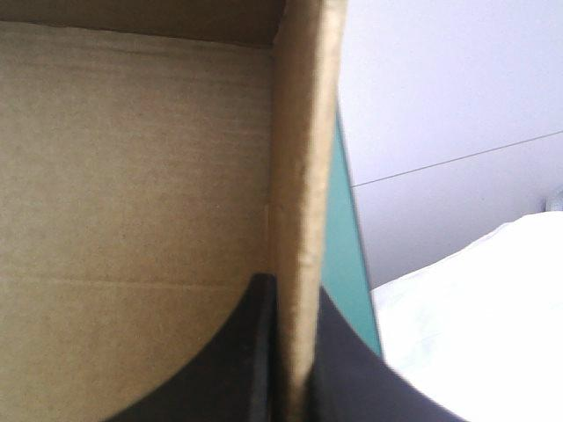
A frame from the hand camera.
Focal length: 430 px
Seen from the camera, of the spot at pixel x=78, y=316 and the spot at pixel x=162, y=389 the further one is the spot at pixel x=78, y=316.
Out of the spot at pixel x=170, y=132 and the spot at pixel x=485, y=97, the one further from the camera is the spot at pixel x=485, y=97.
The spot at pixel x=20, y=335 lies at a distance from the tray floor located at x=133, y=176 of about 7.6cm.
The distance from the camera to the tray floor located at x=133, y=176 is 16.6cm.
